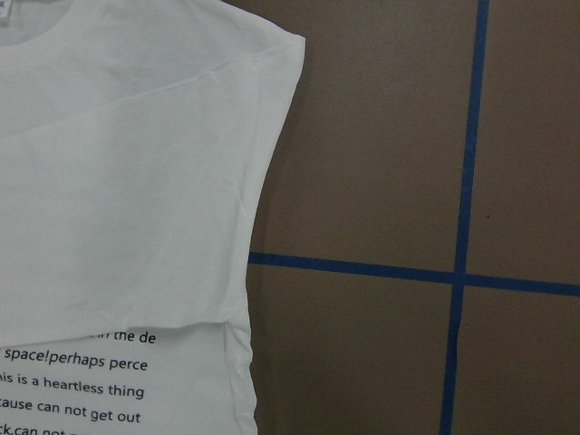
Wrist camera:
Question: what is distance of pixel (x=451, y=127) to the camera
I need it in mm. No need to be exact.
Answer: It's about 373 mm away.

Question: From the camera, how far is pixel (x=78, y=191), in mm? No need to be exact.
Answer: It's 360 mm away.

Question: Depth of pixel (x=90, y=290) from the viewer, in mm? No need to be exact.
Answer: 353 mm from the camera.

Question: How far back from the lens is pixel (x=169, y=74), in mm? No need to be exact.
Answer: The depth is 370 mm.

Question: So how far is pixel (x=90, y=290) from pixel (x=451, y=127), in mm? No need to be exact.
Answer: It comes to 344 mm.

